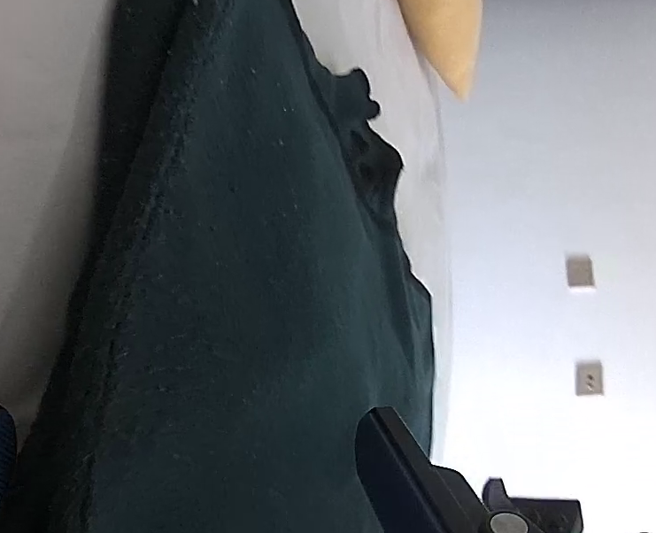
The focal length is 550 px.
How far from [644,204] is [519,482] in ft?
3.760

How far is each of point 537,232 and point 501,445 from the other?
797 mm

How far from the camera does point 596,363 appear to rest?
1.802 meters

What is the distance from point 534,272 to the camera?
1.979 meters

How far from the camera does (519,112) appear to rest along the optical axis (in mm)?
2200

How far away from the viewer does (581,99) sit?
6.994 feet

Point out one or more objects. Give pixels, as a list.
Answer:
- folded dark green garment [237, 319]

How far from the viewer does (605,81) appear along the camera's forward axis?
2122mm

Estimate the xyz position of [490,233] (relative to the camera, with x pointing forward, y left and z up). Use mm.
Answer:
(2076, -642, 127)

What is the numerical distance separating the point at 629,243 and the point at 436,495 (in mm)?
2153

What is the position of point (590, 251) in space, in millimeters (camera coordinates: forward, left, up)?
(1933, -1028, 55)

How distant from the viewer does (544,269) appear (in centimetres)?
196.7

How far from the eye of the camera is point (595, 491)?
167.0 cm

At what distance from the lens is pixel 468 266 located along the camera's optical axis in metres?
2.058

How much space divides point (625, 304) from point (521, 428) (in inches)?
23.33
